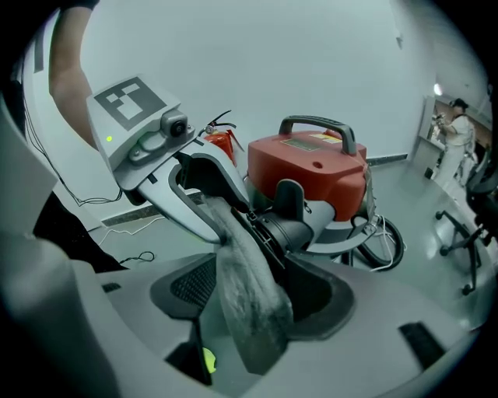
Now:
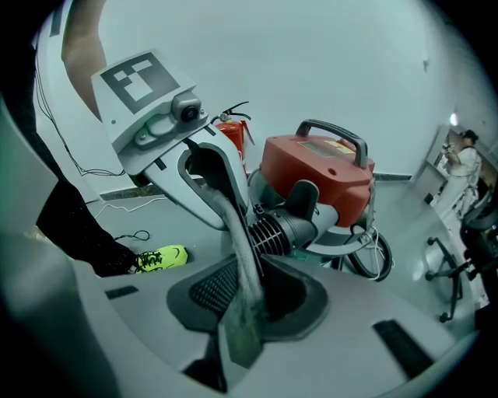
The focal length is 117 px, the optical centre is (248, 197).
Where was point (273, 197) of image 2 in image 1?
[263, 201]
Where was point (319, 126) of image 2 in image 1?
[300, 121]
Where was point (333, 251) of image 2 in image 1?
[337, 248]
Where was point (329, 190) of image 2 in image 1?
[318, 185]
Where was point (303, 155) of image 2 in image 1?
[285, 153]
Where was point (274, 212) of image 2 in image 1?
[263, 218]
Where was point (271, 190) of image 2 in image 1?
[260, 194]
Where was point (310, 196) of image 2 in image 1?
[296, 195]
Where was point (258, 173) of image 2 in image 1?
[247, 179]
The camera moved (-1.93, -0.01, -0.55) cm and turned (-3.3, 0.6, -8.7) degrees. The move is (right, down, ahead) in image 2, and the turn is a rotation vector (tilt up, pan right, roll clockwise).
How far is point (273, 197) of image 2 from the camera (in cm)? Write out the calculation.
In image 1: (263, 201)
Lens distortion: small
Corrected for the turn = (263, 201) rotated by (3.3, -0.6, 8.7) degrees = (261, 196)
Shift in x = 261 - 273 = -12 px
Pixels from centre = 261 - 248 = 13 px
Depth = (focal length * move right - pixels from centre * move ahead) / shift = (117 * (-1.93) - 13 * (-0.55)) / (-12) = (-225.81 - (-7.15)) / (-12) = -218.66 / (-12) = 18.2 cm
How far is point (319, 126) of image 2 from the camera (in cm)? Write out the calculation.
In image 1: (300, 121)
Lens distortion: too large to triangulate
Depth ~ 17.1 cm
